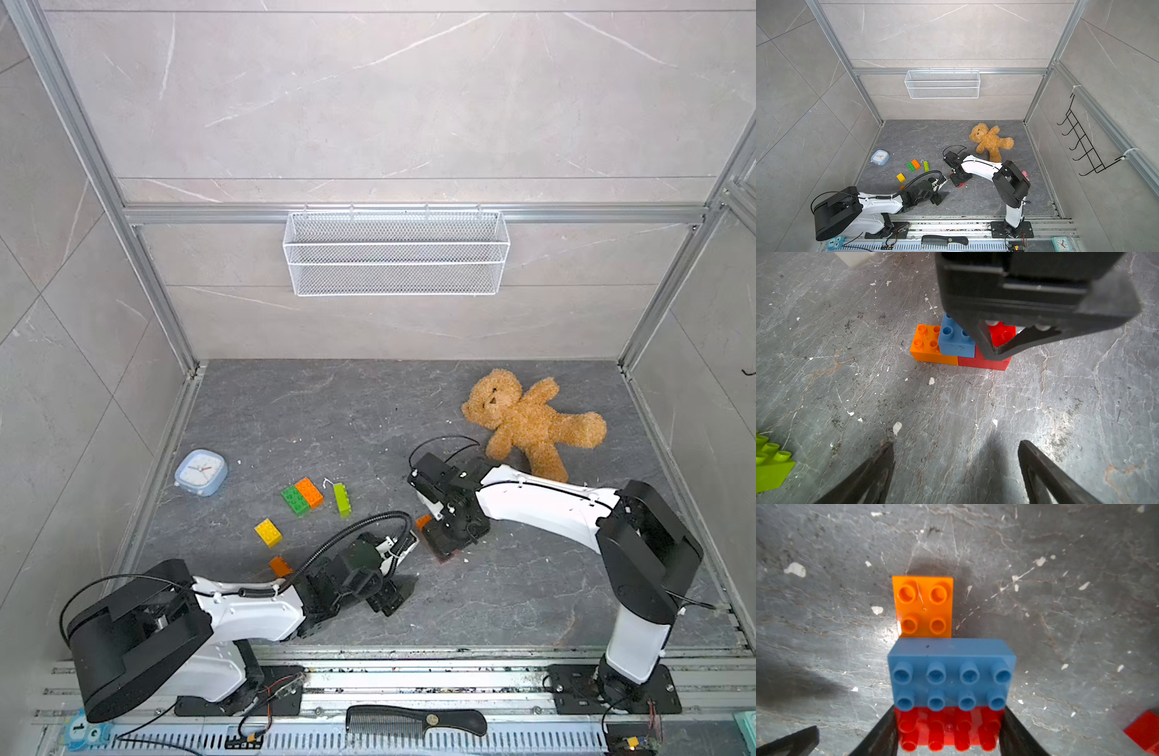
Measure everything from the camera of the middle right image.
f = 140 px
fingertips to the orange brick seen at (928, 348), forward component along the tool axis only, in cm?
7.3 centimetres.
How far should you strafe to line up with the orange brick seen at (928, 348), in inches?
1.1 inches to the left.
